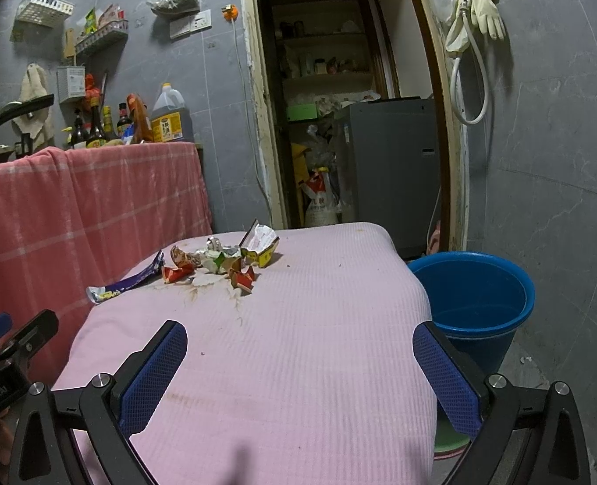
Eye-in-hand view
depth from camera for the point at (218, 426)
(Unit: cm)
14.5 centimeters.
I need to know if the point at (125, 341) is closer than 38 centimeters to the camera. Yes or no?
yes
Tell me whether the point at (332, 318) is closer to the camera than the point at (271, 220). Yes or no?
yes
